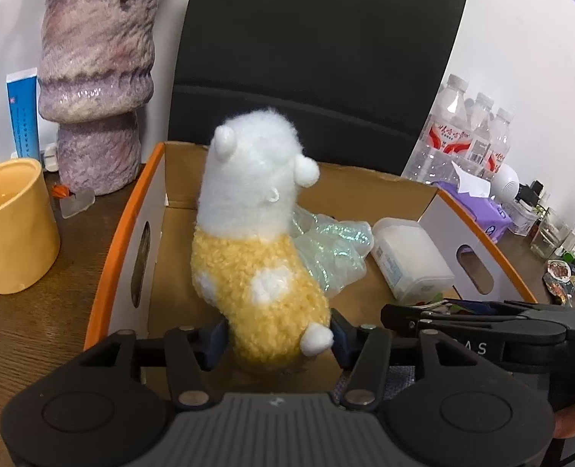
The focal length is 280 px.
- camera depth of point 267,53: 20.9cm.
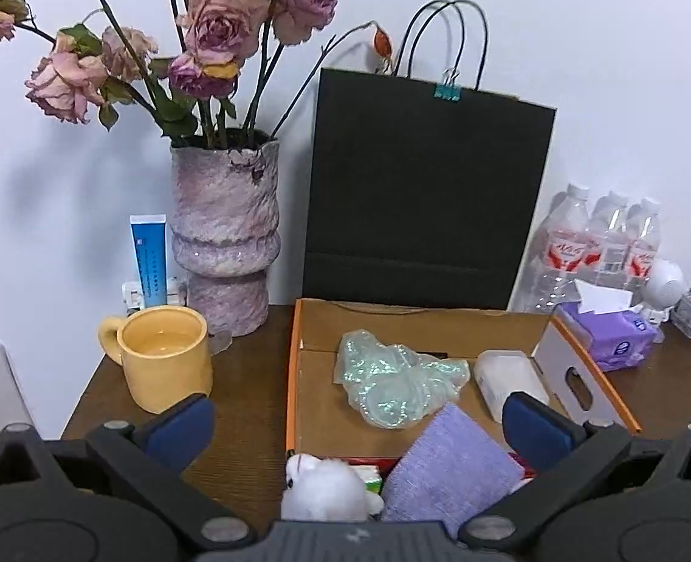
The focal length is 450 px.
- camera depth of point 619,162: 58.4cm.
